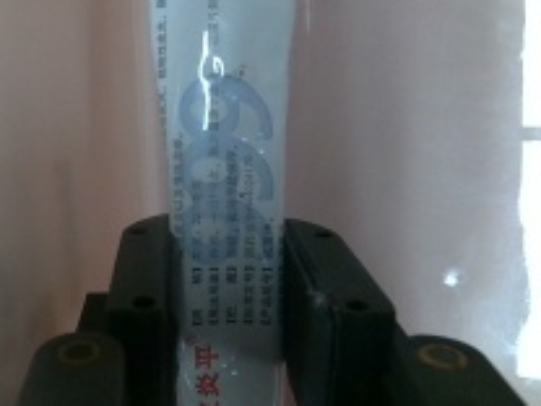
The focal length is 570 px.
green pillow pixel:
Green pillow not visible.
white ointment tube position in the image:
<224, 180>
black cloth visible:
No.
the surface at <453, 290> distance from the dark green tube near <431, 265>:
Not visible.
